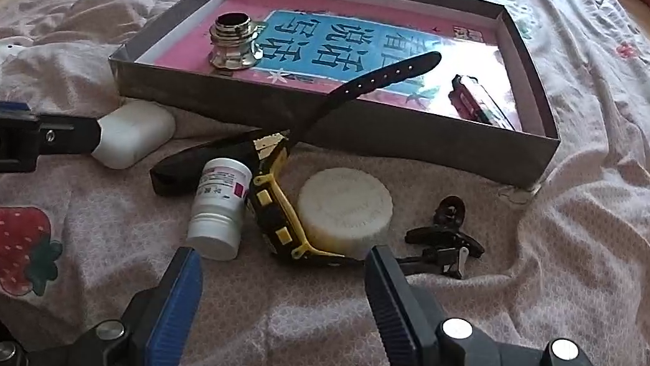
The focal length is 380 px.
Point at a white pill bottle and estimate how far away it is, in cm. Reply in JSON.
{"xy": [219, 207], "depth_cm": 17.5}
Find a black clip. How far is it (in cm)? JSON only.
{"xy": [443, 234], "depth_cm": 17.9}
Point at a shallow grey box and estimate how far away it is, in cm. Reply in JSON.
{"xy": [436, 145], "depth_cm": 20.6}
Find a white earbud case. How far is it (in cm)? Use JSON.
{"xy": [134, 126], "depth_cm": 22.5}
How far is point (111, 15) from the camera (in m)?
0.36
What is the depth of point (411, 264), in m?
0.17
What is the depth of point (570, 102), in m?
0.26
